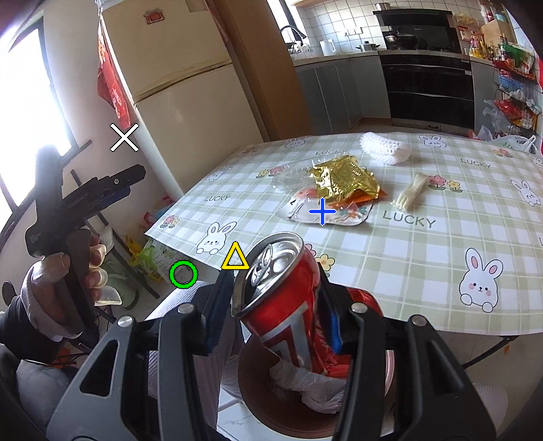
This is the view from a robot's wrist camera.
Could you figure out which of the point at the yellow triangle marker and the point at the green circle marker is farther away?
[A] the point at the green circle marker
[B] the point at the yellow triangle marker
[A] the point at the green circle marker

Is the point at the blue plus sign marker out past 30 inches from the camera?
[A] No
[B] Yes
[A] No

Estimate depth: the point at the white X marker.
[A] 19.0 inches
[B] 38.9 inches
[B] 38.9 inches

